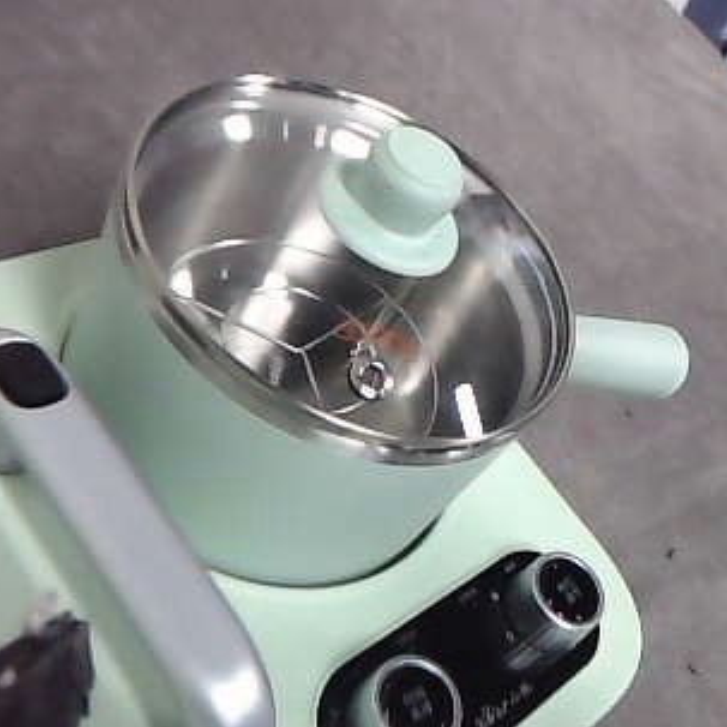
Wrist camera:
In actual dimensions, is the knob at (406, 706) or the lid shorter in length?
the knob
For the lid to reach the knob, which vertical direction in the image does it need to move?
down
